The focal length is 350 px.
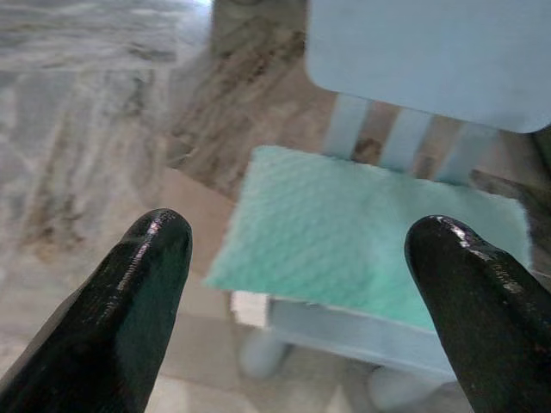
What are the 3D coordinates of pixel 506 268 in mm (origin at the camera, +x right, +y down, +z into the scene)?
(47, 12, 71)

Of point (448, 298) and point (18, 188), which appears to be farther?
point (18, 188)

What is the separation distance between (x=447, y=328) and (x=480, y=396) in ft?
0.05

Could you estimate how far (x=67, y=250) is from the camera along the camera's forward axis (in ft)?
2.57

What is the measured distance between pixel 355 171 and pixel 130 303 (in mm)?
455

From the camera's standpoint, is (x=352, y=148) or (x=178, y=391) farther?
(x=178, y=391)

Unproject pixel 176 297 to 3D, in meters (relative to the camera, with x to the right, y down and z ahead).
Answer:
(-0.028, 0.024, 0.093)

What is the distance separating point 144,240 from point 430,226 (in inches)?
2.90

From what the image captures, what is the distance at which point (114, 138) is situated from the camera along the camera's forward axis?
95.8 cm

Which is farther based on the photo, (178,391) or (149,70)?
(149,70)

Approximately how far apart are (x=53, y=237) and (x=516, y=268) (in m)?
0.93

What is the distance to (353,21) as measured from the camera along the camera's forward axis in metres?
0.39

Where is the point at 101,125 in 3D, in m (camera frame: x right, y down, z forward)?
(-0.510, -0.237, 0.981)

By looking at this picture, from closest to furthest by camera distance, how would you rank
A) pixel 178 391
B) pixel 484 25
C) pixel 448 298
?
pixel 448 298, pixel 484 25, pixel 178 391

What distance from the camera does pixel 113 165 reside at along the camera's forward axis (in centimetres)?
91.1

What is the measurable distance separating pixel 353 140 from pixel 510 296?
0.46 m

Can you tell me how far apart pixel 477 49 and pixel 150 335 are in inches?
17.87

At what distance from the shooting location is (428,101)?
442mm

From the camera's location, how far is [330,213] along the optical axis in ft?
1.48

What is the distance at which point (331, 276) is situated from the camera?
0.41 metres

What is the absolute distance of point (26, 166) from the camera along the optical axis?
88.9 centimetres

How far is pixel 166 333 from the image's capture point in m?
0.09

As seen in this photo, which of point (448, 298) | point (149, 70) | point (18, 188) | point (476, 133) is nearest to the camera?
point (448, 298)
